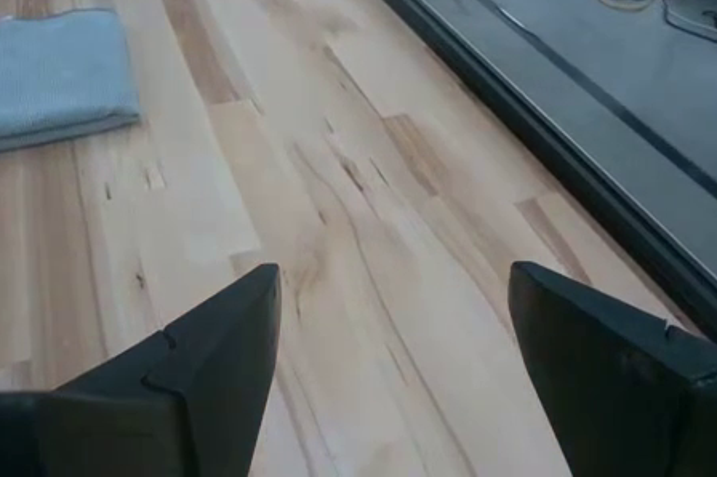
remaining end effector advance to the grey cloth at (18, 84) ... 29cm
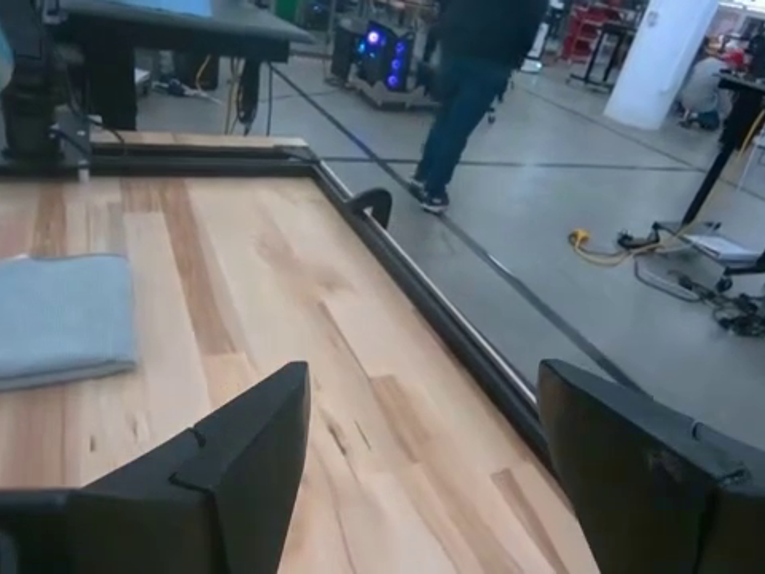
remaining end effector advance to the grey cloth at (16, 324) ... 27cm
